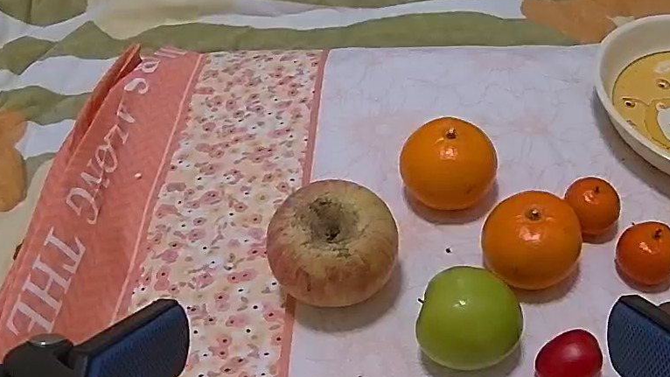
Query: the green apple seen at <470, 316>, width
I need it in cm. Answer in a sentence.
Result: Edge to edge, the green apple seen at <470, 316> spans 5.3 centimetres.
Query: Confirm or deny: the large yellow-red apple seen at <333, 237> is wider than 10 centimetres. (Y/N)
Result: N
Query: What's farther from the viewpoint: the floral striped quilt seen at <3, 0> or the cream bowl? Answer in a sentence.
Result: Given the floral striped quilt and the cream bowl, the farther one from the lens is the floral striped quilt.
